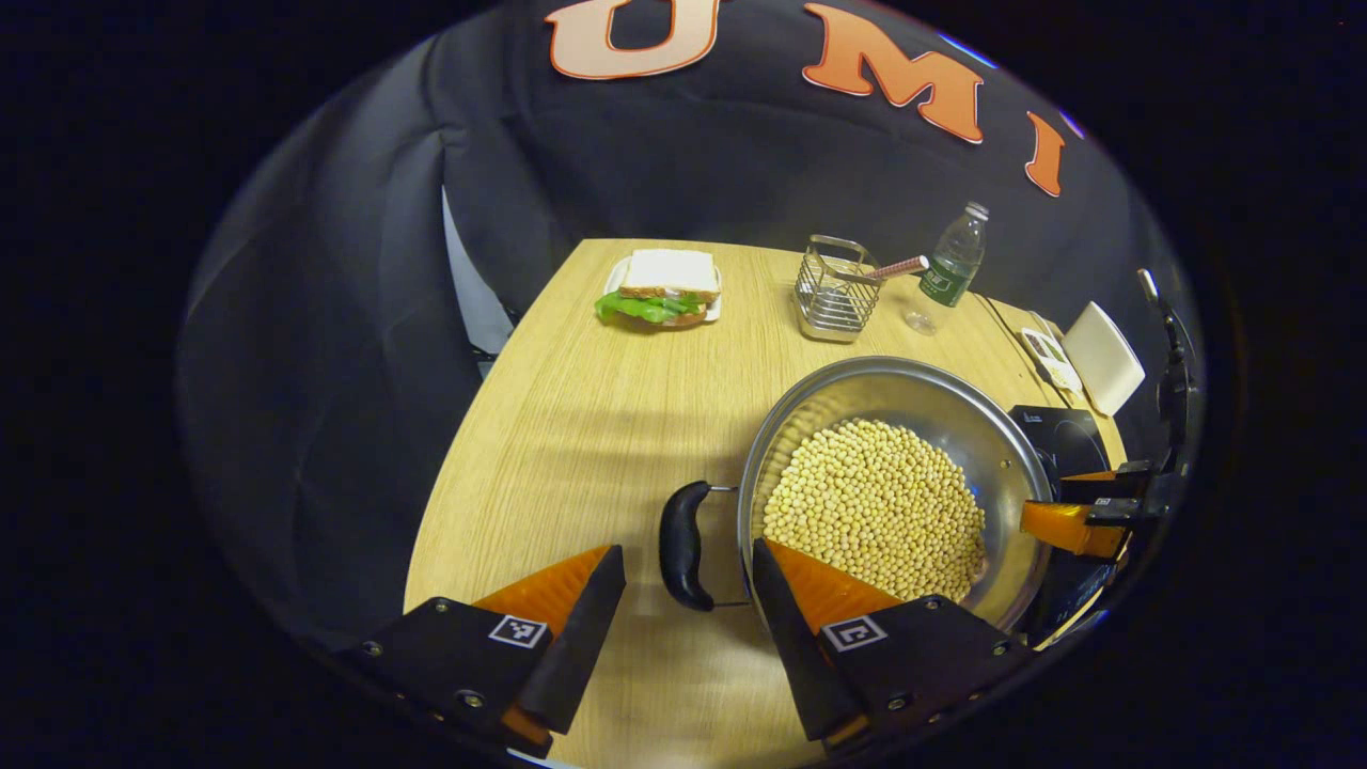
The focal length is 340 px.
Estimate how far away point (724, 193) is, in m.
0.454
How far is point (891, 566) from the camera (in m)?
0.170
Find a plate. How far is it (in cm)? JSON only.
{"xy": [713, 311], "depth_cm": 34.3}
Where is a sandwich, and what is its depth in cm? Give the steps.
Location: (666, 292)
Edges: (621, 284), (720, 291)
Span in pixels = √((720 − 621)² + (291 − 284)²) = 99 px
Actual span ≈ 9.4 cm
Distance from the camera = focal length × actual span / span in pixels = 340 × 9.4 / 99 = 32.3 cm
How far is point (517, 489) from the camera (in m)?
0.206
